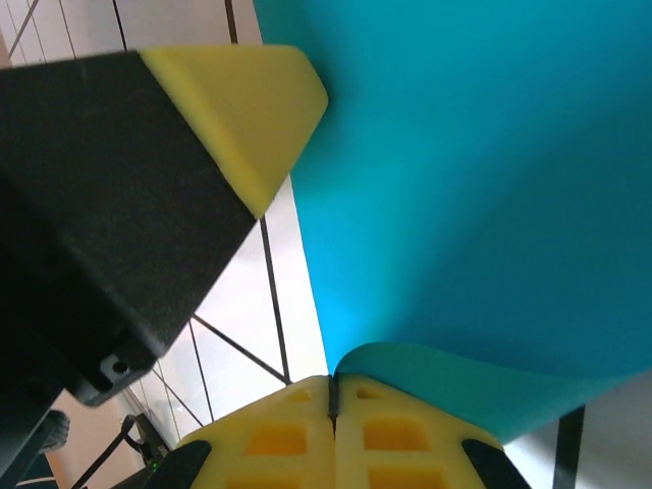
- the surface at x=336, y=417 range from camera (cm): 7
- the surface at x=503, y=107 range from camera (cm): 7
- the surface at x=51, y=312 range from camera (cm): 8
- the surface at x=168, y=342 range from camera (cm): 8
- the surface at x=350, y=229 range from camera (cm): 11
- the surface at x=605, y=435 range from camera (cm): 7
